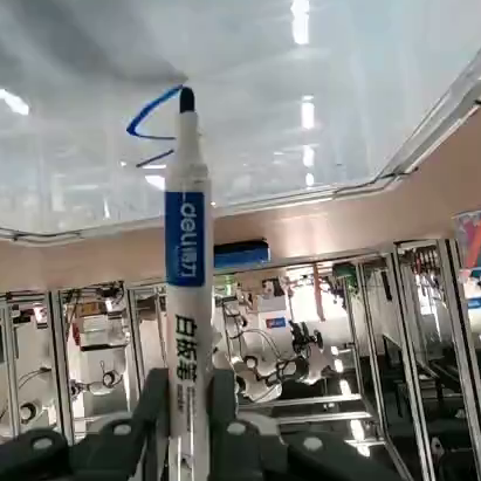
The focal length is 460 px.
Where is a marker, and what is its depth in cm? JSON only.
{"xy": [187, 180], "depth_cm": 12.6}
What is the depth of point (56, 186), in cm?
24.4
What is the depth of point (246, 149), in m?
0.222
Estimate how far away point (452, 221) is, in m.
0.855
